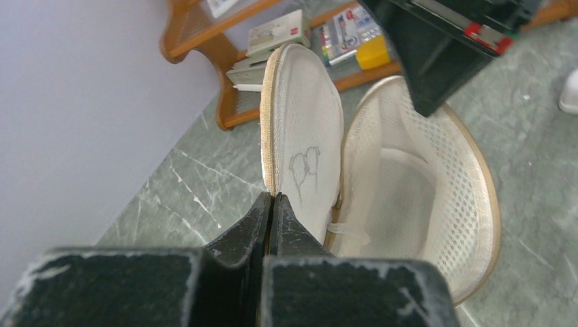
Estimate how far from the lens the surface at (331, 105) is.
7.9 inches
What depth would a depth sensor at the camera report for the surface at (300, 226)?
3.9 inches
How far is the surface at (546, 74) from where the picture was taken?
12.1 inches
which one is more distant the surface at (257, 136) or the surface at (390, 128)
the surface at (257, 136)
